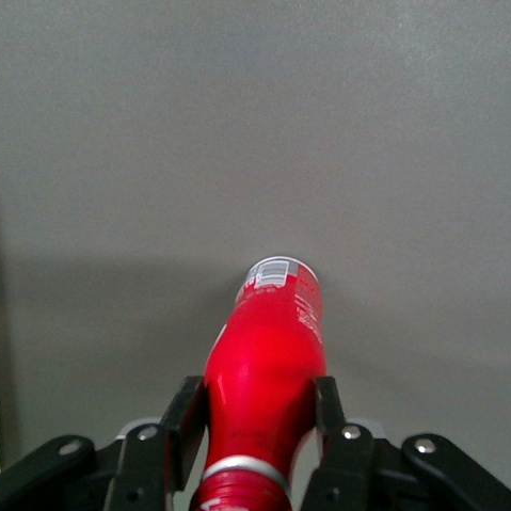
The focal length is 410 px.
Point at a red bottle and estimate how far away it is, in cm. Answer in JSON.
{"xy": [265, 352], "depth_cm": 14.2}
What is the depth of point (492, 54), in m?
0.234
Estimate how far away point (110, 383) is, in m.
0.279
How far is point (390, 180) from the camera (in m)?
0.251
